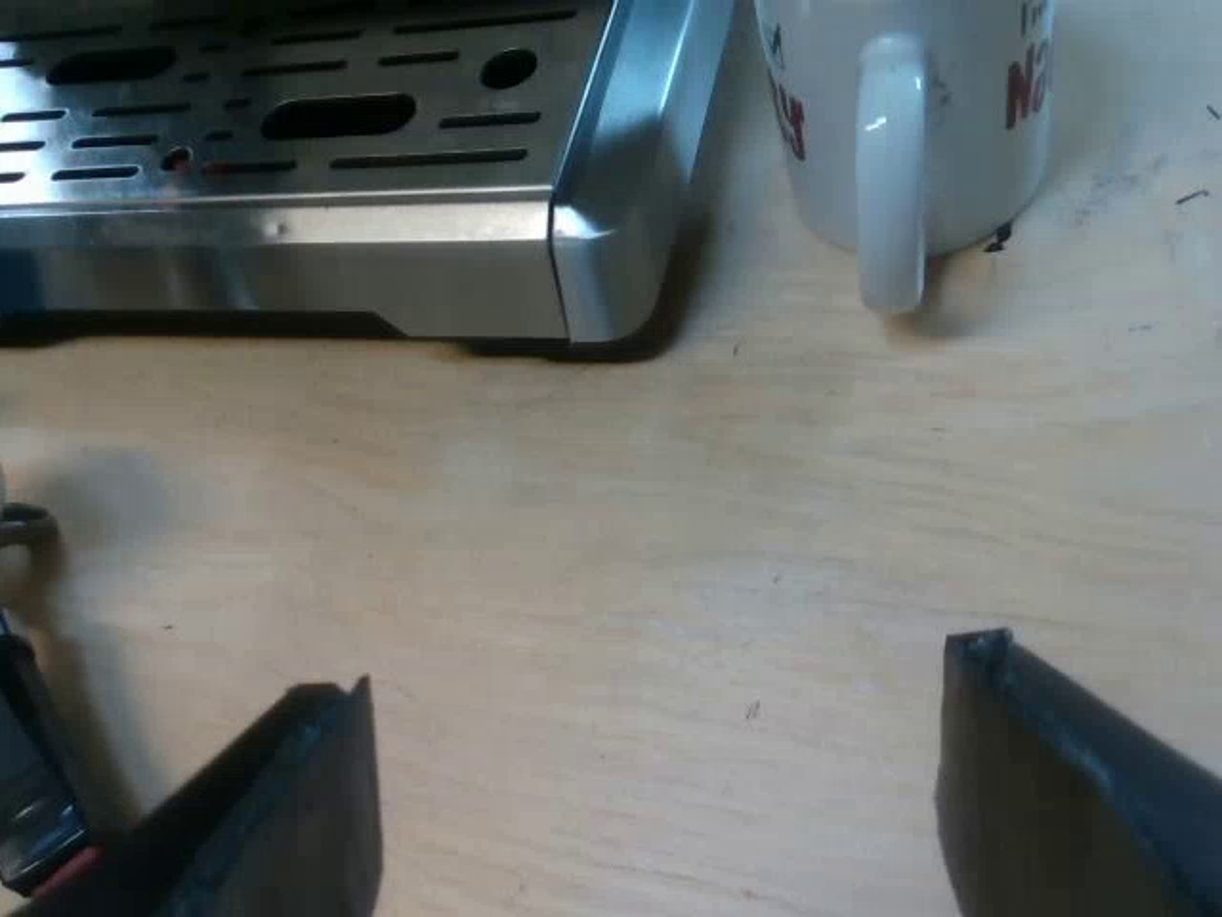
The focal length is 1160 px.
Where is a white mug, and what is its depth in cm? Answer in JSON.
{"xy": [917, 96], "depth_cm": 28.6}
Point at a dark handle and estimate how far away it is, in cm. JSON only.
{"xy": [29, 763], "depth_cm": 30.5}
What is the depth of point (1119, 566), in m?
0.293
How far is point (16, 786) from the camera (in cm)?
30.1
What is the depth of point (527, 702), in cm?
31.3
